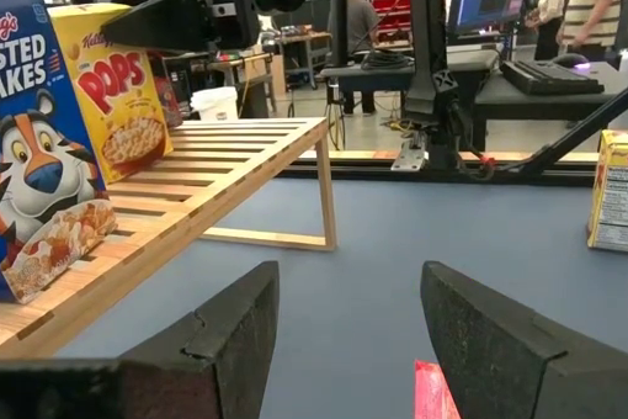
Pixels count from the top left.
If an object at the centre and the blue cereal box at (x=17, y=215) were listed from left to right, would the blue cereal box at (x=17, y=215) be listed before or after the centre object? Before
Scanning this image left to right, as in English, would you reach the yellow cereal box at (x=627, y=154) after or before the centre? After
